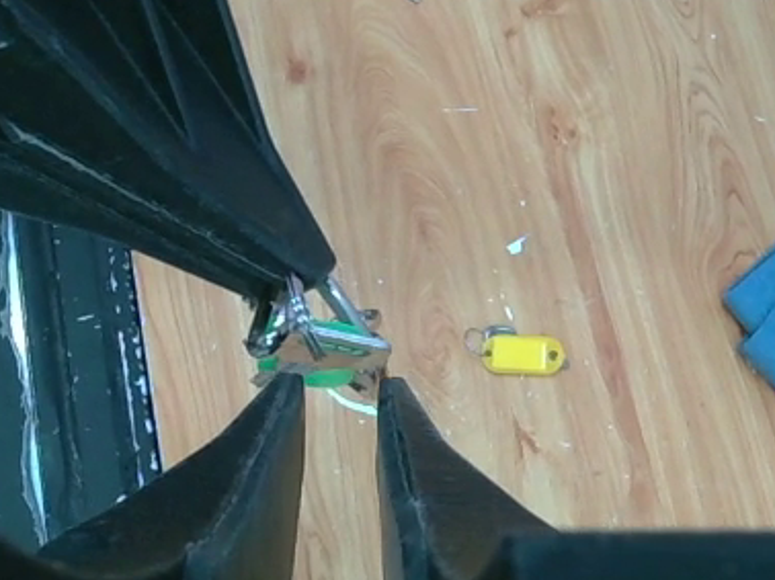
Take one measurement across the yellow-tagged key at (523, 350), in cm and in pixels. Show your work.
Physical size: about 5.0 cm
Endpoints: (478, 350), (562, 350)
Size in pixels = 562 - 478 = 84 px
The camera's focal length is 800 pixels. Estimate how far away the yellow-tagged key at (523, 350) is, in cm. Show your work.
Depth = focal length * physical size / size in pixels = 800 * 5.0 / 84 = 47.6 cm
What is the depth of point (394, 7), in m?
0.517
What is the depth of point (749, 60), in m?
0.533
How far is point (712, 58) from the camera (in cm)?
53.0
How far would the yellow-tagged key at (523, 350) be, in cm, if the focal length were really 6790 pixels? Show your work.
Depth = focal length * physical size / size in pixels = 6790 * 5.0 / 84 = 404.2 cm
